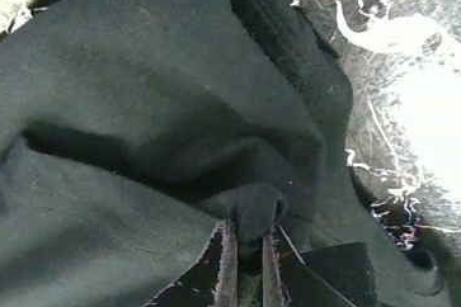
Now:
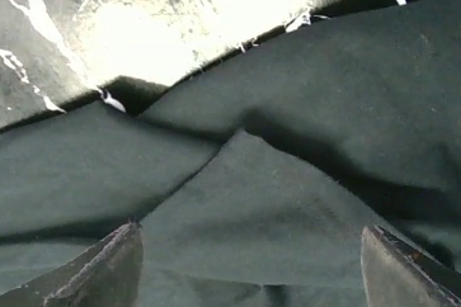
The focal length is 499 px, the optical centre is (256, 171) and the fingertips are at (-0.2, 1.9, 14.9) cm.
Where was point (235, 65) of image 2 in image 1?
out of view
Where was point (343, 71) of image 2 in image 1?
[83, 70]
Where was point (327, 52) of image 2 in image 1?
[52, 53]
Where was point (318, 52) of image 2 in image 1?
[42, 56]
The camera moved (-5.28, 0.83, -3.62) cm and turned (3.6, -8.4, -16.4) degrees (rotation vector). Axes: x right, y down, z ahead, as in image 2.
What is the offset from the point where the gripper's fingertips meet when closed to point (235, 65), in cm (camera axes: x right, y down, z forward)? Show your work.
Same point in image 1: out of view, so can't triangulate
Depth by eye ≈ 21.5 cm
Right of the camera = (x − centre x) × depth ÷ focal length = (235 − 256) × 21.5 ÷ 499 = -0.9 cm
Down from the camera = (y − centre y) × depth ÷ focal length = (65 − 171) × 21.5 ÷ 499 = -4.6 cm
From the fingertips = (right, down, depth) − fingertips = (-0.9, -4.6, 21.5) − (-0.2, 1.9, 14.9) = (-0.7, -6.5, 6.6) cm
Between the fingers? no
